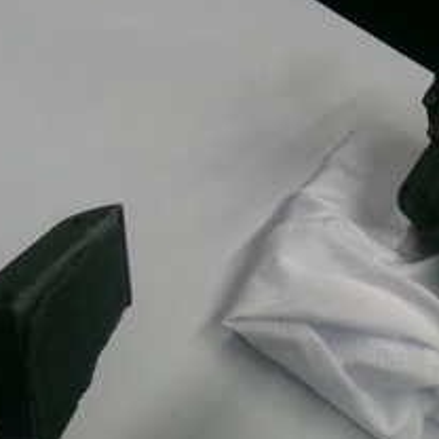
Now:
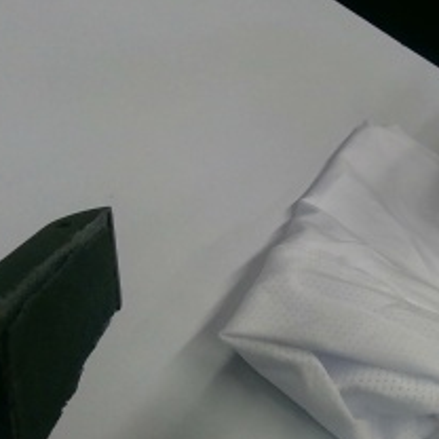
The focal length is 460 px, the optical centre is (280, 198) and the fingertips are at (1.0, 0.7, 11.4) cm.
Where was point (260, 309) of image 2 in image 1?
[261, 291]
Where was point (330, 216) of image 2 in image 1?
[325, 206]
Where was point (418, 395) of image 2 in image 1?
[417, 368]
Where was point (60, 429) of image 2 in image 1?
[77, 418]
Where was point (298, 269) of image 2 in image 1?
[296, 253]
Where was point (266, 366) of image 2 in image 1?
[270, 346]
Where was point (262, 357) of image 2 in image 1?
[265, 338]
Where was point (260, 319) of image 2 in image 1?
[262, 300]
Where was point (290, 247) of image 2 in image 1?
[288, 235]
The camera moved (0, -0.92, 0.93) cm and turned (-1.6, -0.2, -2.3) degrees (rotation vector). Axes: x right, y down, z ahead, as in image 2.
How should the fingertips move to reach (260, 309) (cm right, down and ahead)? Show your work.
Match in image 1: (261, 291)
Lens distortion: small
With the camera's turn undone = (261, 291) rotated by (1.6, 0.2, 2.3) degrees = (259, 277)
Shift in y = 277 - 309 = -32 px
Pixels from centre = 277 - 198 = 79 px
Depth = (focal length · move down - pixels from centre · move ahead) / shift = (460 · (-0.92) - 79 · 0.93) / (-32) = (-423.2 - 73.47) / (-32) = -496.67 / (-32) = 15.5 cm
Right of the camera = (x - centre x) · depth / focal length = (260 - 280) · 15.5 / 460 = -0.7 cm
Down from the camera = (y - centre y) · depth / focal length = (309 - 198) · 15.5 / 460 = 3.7 cm
From the fingertips = (right, down, depth) - fingertips = (-0.7, 3.7, 15.5) - (1.0, 0.7, 11.4) = (-1.7, 3.0, 4.1) cm
If I closed now, would that point be between the fingertips? no
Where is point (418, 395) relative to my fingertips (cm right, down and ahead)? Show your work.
Match in image 1: (417, 368)
Lens distortion: small
With the camera's turn undone = (417, 368) rotated by (1.6, 0.2, 2.3) degrees = (411, 359)
Shift in y = 359 - 395 = -36 px
Pixels from centre = 359 - 198 = 161 px
Depth = (focal length · move down - pixels from centre · move ahead) / shift = (460 · (-0.92) - 161 · 0.93) / (-36) = (-423.2 - 149.73) / (-36) = -572.93 / (-36) = 15.9 cm
Right of the camera = (x - centre x) · depth / focal length = (418 - 280) · 15.9 / 460 = 4.8 cm
Down from the camera = (y - centre y) · depth / focal length = (395 - 198) · 15.9 / 460 = 6.8 cm
From the fingertips = (right, down, depth) - fingertips = (4.8, 6.8, 15.9) - (1.0, 0.7, 11.4) = (3.8, 6.1, 4.5) cm
If I closed now, would that point be between the fingertips? no
